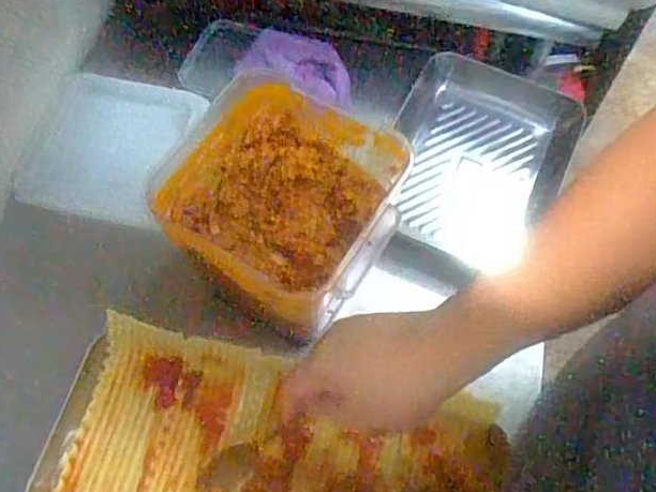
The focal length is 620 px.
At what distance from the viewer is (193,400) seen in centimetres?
58.5

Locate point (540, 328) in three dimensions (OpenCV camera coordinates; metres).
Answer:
(0.135, 0.052, 0.396)

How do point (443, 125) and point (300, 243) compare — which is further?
point (443, 125)

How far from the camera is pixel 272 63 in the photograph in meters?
0.750

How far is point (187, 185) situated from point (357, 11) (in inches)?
11.71

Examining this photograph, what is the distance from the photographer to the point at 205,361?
59.1 centimetres

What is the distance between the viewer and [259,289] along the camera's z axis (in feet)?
1.843

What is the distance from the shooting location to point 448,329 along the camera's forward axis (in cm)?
42.3

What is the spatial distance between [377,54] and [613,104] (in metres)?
1.079

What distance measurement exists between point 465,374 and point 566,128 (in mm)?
402

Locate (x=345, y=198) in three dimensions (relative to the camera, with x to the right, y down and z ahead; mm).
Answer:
(16, -42, 556)

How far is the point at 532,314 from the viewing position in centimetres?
39.4

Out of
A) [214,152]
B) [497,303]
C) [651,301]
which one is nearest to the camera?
[651,301]

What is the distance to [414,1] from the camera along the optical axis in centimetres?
66.9

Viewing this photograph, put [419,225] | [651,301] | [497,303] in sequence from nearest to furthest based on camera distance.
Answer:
[651,301], [497,303], [419,225]

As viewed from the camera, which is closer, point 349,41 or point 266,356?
point 266,356

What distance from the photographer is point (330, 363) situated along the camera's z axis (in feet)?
1.458

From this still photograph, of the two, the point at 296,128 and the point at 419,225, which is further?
the point at 419,225

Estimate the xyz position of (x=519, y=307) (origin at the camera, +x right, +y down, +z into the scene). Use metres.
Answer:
(0.121, 0.039, 0.396)

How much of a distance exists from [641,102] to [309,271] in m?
1.356

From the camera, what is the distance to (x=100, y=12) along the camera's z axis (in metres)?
0.734

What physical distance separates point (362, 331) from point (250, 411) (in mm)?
193

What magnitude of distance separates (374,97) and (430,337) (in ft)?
1.280
